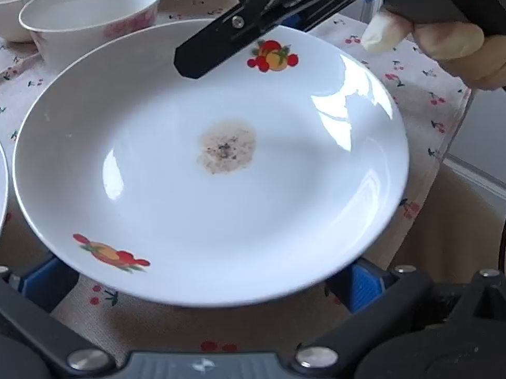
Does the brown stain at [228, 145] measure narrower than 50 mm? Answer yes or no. Yes
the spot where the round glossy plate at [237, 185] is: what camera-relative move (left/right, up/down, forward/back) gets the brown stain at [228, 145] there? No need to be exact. Right 3 mm, then down 19 mm, then back 16 mm
